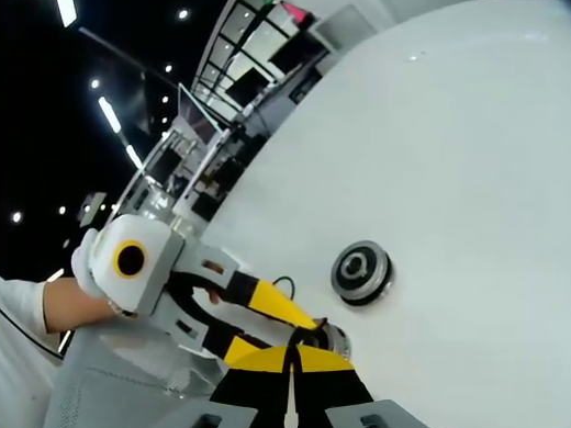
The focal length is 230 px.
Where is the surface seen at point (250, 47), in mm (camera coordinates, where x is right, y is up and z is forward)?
(-592, 2809, 3144)

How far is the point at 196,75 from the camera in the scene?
3893 mm

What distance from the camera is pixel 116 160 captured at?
3.758 meters

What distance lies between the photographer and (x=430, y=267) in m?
0.119

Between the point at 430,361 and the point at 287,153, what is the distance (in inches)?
17.02

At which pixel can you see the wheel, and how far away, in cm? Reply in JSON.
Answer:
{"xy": [332, 338], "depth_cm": 11.9}

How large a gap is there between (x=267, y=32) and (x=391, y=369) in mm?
3944

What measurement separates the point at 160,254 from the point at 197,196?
396.9 cm

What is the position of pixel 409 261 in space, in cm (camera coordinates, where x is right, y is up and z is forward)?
(8.0, -3.0, 13.3)

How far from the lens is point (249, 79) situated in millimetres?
2400

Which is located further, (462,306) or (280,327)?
(280,327)

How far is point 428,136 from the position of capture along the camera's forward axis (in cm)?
18.5

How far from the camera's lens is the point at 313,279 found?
0.625 feet

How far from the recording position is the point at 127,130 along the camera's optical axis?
338.5 cm

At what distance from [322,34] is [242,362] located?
1855 millimetres

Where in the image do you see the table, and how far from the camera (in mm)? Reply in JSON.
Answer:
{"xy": [486, 171], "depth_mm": 118}

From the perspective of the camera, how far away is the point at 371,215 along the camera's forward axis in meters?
0.185

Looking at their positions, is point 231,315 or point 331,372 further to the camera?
point 231,315

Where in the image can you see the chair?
(114, 413)

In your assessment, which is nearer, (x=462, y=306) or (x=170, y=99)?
(x=462, y=306)
